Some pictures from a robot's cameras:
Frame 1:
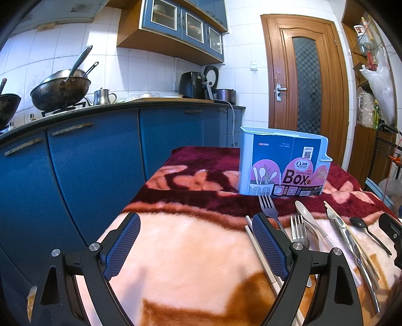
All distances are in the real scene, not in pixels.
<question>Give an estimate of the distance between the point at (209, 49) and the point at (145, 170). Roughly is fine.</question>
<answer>About 51 in apart.</answer>
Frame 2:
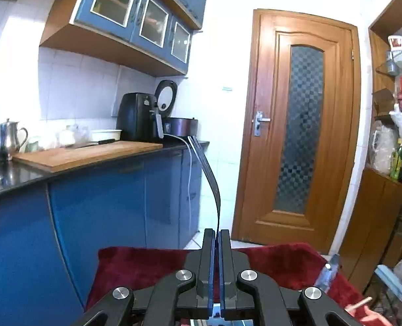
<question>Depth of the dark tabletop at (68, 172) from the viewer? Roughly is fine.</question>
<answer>About 19 in from the camera.</answer>
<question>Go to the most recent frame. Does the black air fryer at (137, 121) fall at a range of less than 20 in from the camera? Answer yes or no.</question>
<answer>No.</answer>
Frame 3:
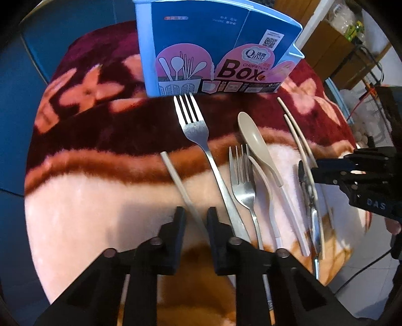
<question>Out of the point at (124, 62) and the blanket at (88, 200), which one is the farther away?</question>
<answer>The more distant is the point at (124, 62).</answer>
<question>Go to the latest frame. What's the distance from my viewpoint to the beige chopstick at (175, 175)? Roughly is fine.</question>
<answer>Its depth is about 5 in.</answer>
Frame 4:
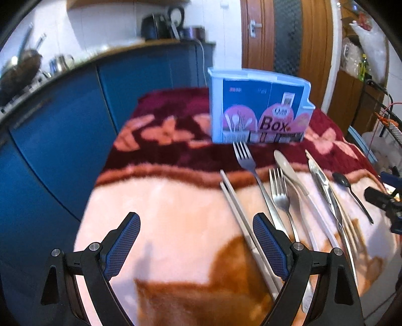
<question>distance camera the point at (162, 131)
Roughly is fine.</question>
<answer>The point at (162, 131) sits about 11 in away.</answer>
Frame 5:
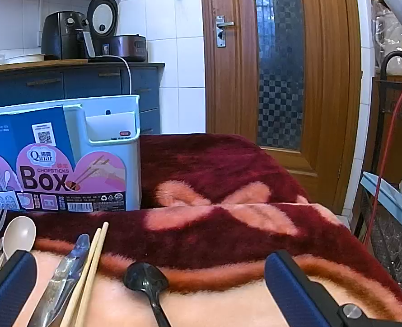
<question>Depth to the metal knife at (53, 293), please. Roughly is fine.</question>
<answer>Roughly 6 in from the viewpoint.</answer>
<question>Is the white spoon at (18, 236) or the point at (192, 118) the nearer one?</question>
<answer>I'd say the white spoon at (18, 236).</answer>
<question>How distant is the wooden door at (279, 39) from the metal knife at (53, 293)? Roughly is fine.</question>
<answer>My estimate is 58 in.</answer>
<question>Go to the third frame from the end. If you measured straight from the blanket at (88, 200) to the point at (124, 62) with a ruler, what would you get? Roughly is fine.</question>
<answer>8 in or so.</answer>
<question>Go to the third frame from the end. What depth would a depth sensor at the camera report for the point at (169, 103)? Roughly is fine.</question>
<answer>6 in.</answer>
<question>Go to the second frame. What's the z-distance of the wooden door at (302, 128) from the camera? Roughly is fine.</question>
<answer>51 in from the camera.</answer>
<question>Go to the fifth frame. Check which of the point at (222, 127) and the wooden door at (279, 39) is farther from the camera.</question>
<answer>the point at (222, 127)</answer>
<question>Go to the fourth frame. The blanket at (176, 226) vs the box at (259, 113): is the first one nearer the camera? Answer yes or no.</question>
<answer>Yes.</answer>
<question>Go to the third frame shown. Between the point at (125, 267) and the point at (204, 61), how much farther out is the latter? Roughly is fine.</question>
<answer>Close to 2 in.</answer>
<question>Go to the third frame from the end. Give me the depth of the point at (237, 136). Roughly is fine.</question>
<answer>Around 6 in.</answer>
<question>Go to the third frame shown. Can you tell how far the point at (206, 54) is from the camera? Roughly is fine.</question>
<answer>I'd estimate 4 in.</answer>
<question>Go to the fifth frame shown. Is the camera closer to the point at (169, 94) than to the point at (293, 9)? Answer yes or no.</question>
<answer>No.</answer>
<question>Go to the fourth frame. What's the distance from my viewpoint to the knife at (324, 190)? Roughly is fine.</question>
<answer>I'd say 6 in.</answer>
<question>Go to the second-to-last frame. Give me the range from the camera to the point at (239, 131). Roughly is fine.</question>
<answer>Roughly 9 in.</answer>
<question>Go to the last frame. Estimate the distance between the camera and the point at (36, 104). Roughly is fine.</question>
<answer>Maybe 11 in.</answer>
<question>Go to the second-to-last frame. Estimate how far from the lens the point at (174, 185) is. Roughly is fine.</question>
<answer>That's 7 in.</answer>
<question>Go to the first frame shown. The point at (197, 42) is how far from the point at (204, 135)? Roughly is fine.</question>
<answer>Best guess: 34 in.</answer>
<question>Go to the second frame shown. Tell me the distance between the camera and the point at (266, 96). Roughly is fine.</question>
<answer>Somewhere near 53 in.</answer>
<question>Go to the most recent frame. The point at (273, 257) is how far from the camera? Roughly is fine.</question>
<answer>It's 4 in away.</answer>
